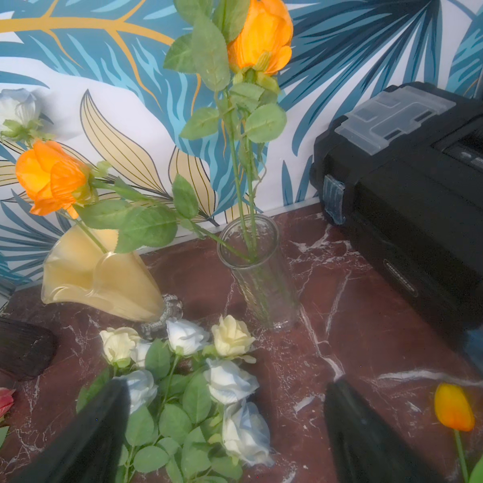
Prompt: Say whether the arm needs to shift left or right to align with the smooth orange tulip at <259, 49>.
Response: That's right.

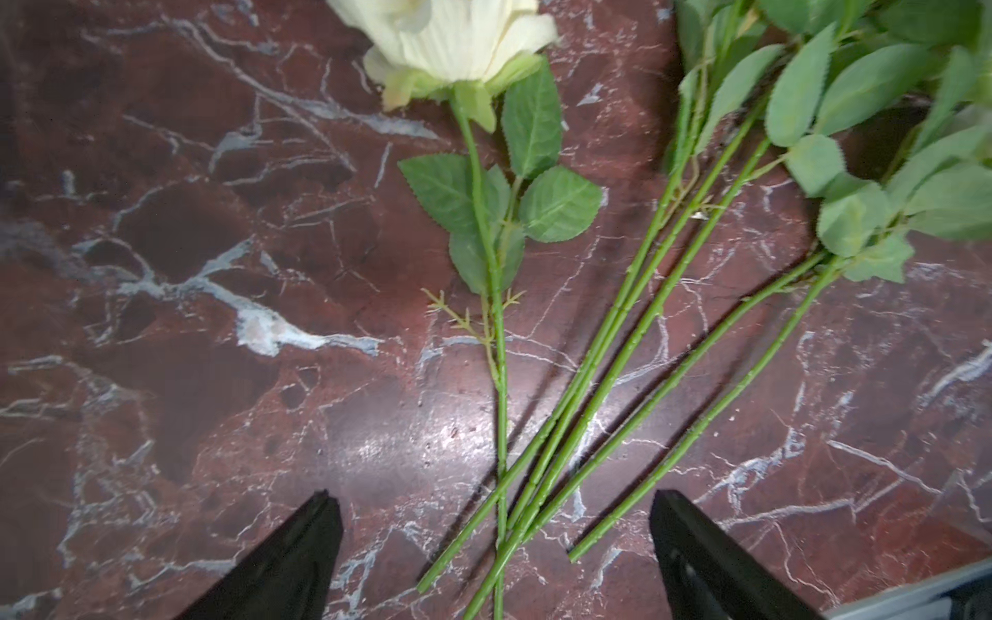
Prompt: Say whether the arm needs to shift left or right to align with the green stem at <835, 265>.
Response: That's right.

